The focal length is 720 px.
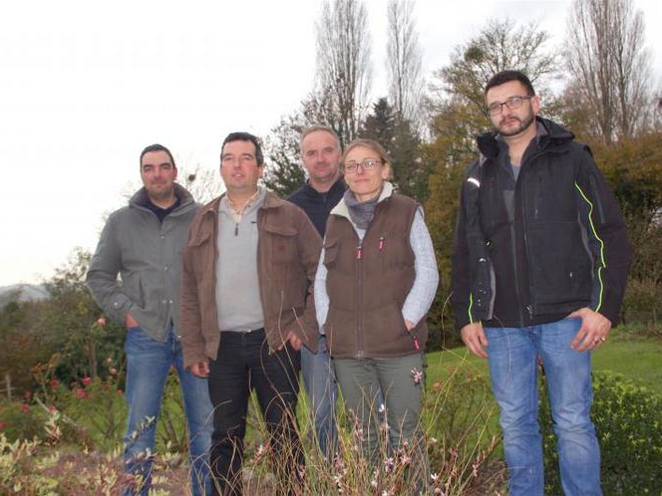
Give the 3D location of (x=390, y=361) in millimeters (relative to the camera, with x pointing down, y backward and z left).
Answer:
(578, -3679, -303)

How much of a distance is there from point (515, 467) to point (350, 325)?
108 centimetres

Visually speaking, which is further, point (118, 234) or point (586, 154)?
point (118, 234)

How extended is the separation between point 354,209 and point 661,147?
21.5 metres

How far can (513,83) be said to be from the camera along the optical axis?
3571 mm

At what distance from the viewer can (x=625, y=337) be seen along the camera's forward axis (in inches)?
537

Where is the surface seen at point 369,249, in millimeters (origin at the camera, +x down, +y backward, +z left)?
(8, -3741, -199)

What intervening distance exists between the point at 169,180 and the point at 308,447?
6.11 feet

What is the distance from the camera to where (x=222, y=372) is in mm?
4040

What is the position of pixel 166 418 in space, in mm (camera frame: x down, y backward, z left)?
(1657, -6993, 1590)

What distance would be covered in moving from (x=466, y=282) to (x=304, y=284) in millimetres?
1001

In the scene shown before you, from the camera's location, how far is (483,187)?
144 inches

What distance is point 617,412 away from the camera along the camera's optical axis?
389cm

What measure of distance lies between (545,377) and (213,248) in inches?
75.8

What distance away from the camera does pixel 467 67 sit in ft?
87.5

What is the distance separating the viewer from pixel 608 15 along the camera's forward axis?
1147 inches

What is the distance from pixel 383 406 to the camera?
3018mm

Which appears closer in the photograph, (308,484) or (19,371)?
(308,484)

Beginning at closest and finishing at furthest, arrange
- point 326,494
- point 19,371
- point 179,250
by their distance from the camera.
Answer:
1. point 326,494
2. point 179,250
3. point 19,371

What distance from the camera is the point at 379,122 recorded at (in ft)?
88.4

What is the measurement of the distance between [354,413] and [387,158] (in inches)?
55.3

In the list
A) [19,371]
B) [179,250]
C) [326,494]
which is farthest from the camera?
[19,371]
